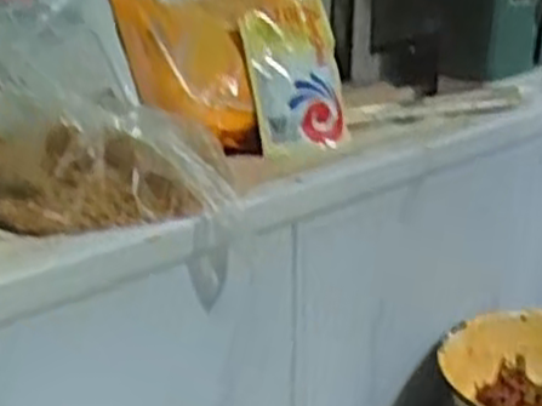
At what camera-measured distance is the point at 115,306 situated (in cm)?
53.0

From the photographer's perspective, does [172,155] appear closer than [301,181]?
Yes

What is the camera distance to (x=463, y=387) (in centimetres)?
80.5

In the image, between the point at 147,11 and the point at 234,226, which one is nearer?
the point at 234,226

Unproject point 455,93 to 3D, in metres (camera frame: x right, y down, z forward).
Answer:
(0.156, -0.093, 0.800)

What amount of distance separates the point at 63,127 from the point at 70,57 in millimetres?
97

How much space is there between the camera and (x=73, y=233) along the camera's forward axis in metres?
0.523

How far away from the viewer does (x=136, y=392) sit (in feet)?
1.867

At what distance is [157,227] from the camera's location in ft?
1.764

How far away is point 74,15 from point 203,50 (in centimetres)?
9.4

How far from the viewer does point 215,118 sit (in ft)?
2.187

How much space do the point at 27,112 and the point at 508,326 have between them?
470 millimetres

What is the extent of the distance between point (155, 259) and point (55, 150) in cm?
8.3

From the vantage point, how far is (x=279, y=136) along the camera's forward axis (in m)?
0.685

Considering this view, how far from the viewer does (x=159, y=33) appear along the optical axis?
0.659m

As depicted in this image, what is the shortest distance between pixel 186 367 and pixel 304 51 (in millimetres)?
251

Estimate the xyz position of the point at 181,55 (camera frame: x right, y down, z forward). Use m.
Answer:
(-0.062, -0.102, 0.667)

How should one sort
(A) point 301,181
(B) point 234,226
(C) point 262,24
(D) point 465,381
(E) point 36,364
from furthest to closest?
(D) point 465,381
(C) point 262,24
(A) point 301,181
(B) point 234,226
(E) point 36,364

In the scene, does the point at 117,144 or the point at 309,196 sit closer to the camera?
the point at 117,144

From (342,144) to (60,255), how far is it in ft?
0.905

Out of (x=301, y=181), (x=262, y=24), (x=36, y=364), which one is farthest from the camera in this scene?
(x=262, y=24)

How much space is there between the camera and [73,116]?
0.526m

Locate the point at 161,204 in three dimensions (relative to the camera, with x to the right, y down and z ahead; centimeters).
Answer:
(-6.2, 0.1, 54.6)
